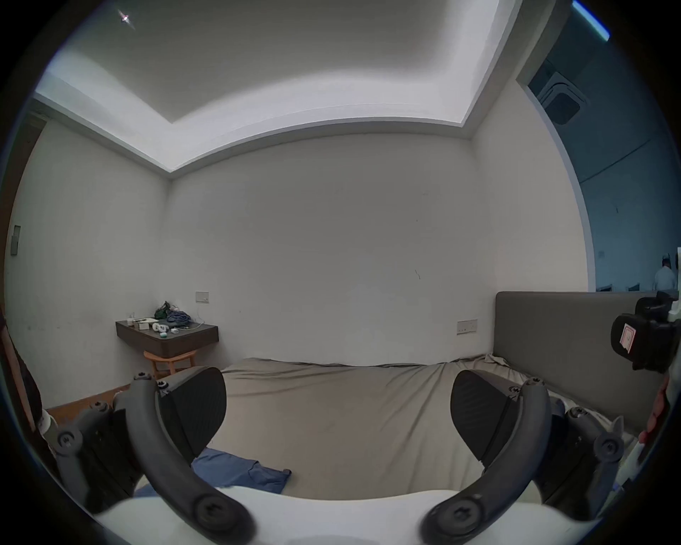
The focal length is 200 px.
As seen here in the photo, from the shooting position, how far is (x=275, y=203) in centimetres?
149.6

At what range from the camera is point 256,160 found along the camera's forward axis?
1.549 m

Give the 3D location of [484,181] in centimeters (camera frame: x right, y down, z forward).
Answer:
(120.9, -77.2, 130.4)

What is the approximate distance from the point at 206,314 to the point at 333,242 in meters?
1.290

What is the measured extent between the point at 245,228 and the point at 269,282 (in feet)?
1.642

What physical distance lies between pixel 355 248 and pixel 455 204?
85.5 centimetres

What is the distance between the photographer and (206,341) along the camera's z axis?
1326 mm

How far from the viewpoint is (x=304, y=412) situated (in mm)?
778

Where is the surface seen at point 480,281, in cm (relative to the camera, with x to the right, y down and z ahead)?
(104.5, 6.3, 128.2)

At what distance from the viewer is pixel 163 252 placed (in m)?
1.635

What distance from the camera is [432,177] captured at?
1.364 meters

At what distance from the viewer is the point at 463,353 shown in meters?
1.267

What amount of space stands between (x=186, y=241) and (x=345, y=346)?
5.821ft

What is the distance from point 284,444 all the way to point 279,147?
2.042 m

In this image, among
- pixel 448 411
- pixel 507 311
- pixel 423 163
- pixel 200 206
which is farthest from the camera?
pixel 200 206

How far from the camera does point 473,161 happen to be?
1.327 m

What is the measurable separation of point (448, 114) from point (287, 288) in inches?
77.58

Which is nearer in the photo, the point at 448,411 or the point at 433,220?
the point at 448,411

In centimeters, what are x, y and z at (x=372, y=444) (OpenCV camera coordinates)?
(11.8, 62.4, 55.6)

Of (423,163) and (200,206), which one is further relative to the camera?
(200,206)

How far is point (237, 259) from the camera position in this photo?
150.8 cm

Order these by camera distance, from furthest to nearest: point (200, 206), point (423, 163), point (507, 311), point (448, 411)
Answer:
point (200, 206) > point (423, 163) > point (507, 311) > point (448, 411)

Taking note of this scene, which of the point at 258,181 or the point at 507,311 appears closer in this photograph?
the point at 507,311
